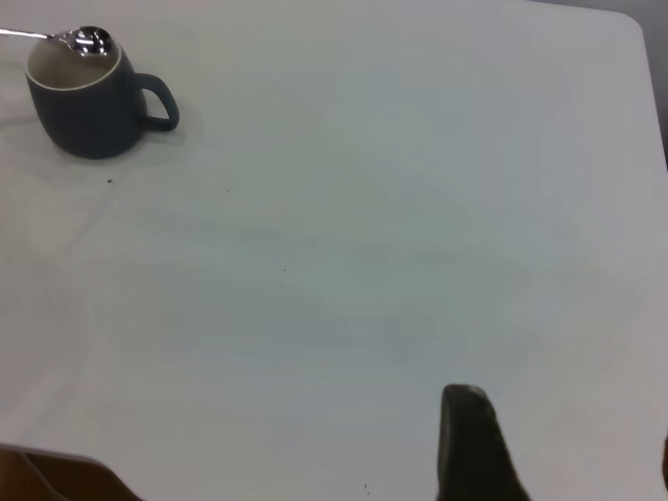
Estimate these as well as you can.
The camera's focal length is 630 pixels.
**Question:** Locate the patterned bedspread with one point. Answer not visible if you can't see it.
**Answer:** not visible

**Question:** Next, the distance between the grey cup seen at (x=88, y=105) and pixel (x=26, y=213). Measure in inches. Tell me briefly. Answer not visible if you can't see it.
**Answer:** Roughly 4.4 inches in a straight line.

